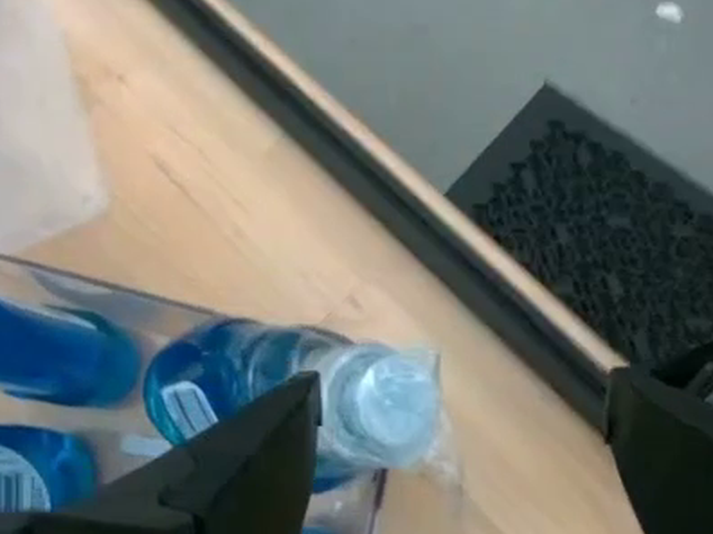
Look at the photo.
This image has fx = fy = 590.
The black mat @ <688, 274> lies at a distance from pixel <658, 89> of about 84 cm.
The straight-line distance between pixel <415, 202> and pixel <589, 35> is 119 cm.
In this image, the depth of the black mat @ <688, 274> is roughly 53 cm.
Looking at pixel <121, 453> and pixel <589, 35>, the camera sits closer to pixel <121, 453>.
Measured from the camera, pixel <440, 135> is 125 cm away.
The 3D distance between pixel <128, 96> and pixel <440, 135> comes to 96 cm.
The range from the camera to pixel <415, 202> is 30 cm.
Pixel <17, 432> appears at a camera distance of 26 cm.
